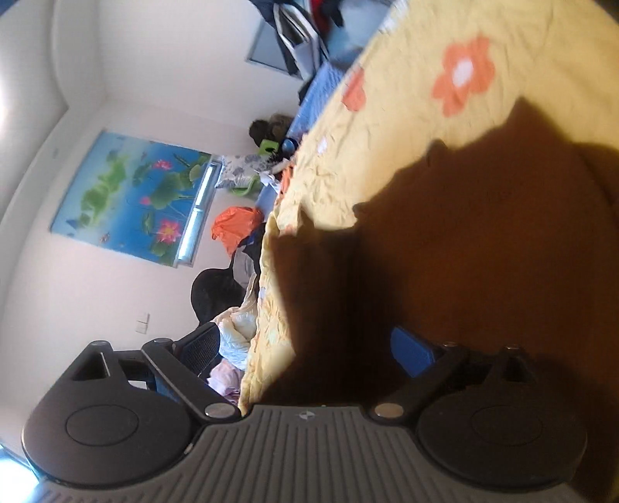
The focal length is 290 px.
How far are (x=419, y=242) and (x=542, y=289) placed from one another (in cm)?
12.4

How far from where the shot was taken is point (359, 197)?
1.275ft

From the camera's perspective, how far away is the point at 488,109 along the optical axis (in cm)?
17.5

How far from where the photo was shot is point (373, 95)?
40.7 centimetres

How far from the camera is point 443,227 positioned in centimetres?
20.7

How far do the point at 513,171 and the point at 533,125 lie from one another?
0.037 metres

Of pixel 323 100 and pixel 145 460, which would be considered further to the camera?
pixel 323 100

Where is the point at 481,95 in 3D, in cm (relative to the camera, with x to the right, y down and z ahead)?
(14.8, -13.9, 18.1)

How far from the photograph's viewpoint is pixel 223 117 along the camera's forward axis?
279.1 centimetres

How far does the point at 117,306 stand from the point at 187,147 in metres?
1.696

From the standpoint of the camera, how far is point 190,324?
2157 millimetres

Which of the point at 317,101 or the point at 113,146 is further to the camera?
the point at 113,146

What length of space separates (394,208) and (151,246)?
7.895 feet

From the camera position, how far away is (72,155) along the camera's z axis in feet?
6.833

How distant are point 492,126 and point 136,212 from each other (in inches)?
105.42

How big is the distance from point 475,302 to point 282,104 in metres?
2.949

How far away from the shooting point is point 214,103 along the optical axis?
2.602 m

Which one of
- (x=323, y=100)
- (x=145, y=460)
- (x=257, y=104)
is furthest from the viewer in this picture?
(x=257, y=104)

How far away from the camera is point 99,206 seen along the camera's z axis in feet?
6.902

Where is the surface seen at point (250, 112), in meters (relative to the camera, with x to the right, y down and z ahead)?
(-0.594, -1.565, 2.729)

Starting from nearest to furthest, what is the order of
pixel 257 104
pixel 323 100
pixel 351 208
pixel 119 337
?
1. pixel 351 208
2. pixel 323 100
3. pixel 119 337
4. pixel 257 104

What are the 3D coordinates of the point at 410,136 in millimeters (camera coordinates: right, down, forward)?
(116, -139, 287)

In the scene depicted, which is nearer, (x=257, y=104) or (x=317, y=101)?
(x=317, y=101)
